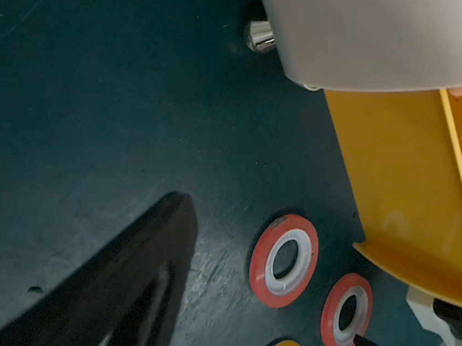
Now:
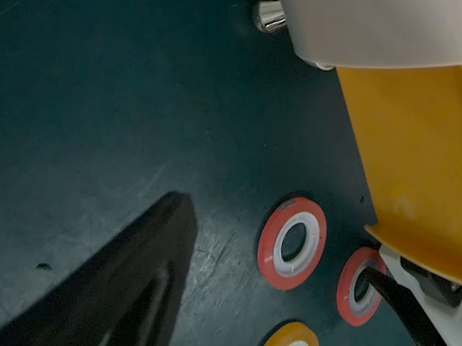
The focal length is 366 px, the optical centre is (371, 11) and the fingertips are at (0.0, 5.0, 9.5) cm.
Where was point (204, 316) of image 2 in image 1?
[195, 336]
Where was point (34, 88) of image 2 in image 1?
[27, 113]
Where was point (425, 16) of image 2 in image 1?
[402, 43]
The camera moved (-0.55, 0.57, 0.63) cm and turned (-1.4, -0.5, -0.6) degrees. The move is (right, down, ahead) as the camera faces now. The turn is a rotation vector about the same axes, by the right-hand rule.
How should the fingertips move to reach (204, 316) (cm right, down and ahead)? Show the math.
Match in image 1: (195, 336)
Lens distortion: small
Corrected for the turn = (195, 336) rotated by (1.4, 0.5, 0.6) degrees = (199, 317)
Parallax in x = 199 - 204 = -5 px, too small to triangulate
Estimated depth ≈ 21.8 cm
Right of the camera ≈ -10.0 cm
Down from the camera ≈ 17.1 cm
Offset = (right, down, depth) - fingertips = (-10.0, 17.1, 21.8) - (0.0, 5.0, 9.5) = (-10.0, 12.1, 12.3) cm
Between the fingers? no
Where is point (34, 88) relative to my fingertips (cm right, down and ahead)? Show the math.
Match in image 1: (27, 113)
Lens distortion: small, but non-square pixels can throw off triangulation
Estimated depth ≈ 16.9 cm
Right of the camera ≈ -15.6 cm
Down from the camera ≈ 3.4 cm
Offset = (right, down, depth) - fingertips = (-15.6, 3.4, 16.9) - (0.0, 5.0, 9.5) = (-15.6, -1.6, 7.4) cm
Between the fingers? no
